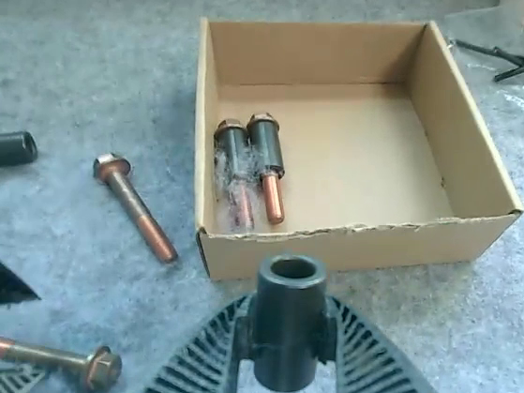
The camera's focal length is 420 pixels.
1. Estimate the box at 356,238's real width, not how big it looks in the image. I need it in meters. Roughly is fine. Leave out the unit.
0.15
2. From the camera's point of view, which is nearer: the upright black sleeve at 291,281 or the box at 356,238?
upright black sleeve
